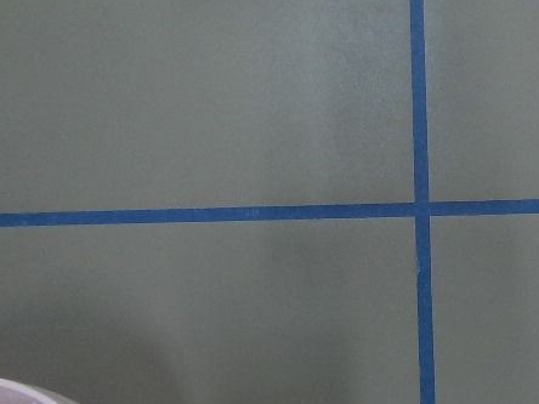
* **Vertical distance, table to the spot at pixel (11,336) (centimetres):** 0.0
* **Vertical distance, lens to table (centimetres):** 38.8
